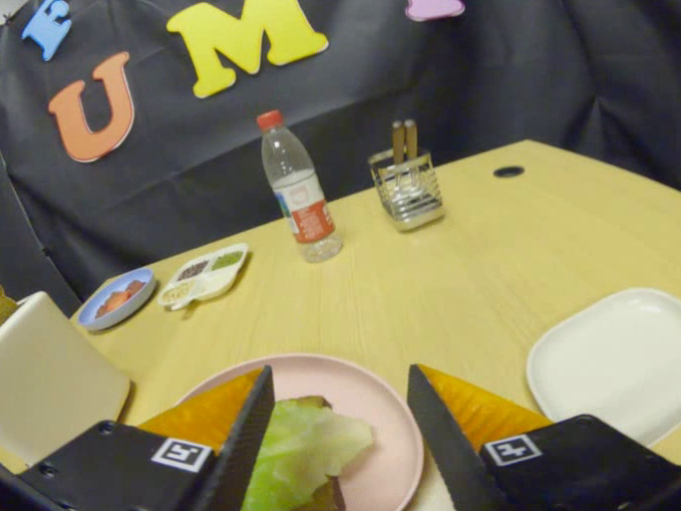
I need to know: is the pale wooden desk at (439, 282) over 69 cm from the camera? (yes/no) no
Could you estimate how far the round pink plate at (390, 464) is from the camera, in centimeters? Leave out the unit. 15.0
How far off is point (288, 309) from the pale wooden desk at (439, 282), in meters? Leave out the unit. 0.182
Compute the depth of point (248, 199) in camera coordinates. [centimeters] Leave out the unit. 80.7
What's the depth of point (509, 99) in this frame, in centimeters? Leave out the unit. 70.3
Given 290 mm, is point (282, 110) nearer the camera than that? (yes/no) no
